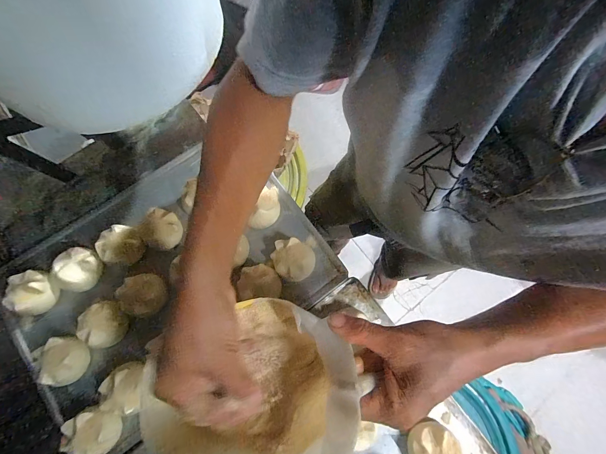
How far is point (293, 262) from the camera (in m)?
0.435
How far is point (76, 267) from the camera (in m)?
0.420
